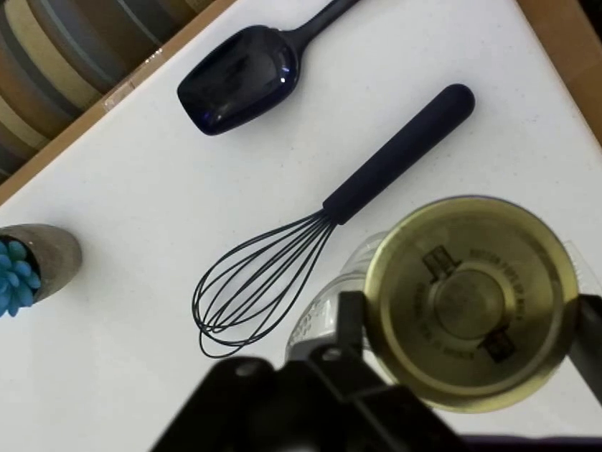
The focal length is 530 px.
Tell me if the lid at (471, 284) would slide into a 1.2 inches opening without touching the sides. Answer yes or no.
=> no
